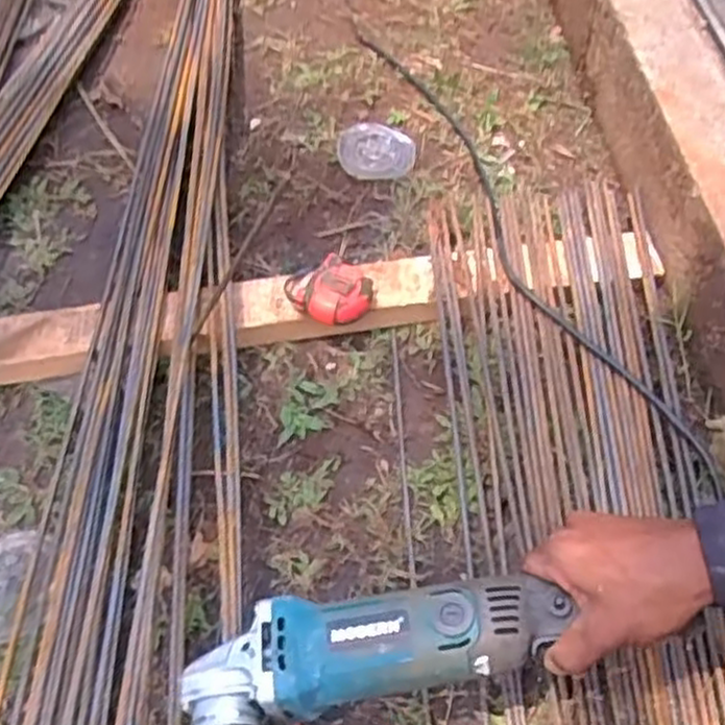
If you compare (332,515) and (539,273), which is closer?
(332,515)

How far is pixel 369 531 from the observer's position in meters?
0.65

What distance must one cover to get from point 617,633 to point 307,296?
39.5 cm

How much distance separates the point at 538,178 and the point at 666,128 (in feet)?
0.53

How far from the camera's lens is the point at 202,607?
2.020 feet

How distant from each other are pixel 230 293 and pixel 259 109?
12.45 inches

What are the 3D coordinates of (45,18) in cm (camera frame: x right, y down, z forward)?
(-43.0, -46.7, 104.4)

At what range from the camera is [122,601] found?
2.021ft

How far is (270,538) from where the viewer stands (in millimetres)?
645

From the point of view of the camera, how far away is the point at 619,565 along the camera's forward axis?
45.0cm

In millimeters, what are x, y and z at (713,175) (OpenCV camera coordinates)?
(310, -165, 668)

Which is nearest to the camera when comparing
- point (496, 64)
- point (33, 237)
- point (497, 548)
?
point (497, 548)

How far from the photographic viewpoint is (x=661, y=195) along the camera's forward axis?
2.409 feet

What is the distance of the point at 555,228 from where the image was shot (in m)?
0.78

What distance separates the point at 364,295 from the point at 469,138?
295 millimetres

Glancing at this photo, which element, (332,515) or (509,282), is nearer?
(332,515)

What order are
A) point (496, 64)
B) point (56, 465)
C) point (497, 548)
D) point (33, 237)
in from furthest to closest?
point (496, 64) > point (33, 237) > point (56, 465) > point (497, 548)

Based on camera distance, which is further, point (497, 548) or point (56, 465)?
point (56, 465)

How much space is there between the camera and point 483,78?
3.061 feet

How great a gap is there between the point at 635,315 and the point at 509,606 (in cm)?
36.1

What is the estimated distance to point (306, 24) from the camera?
40.01 inches

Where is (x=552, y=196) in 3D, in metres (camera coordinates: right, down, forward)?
(0.204, -0.178, 0.816)

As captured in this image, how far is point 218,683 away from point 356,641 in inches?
3.41
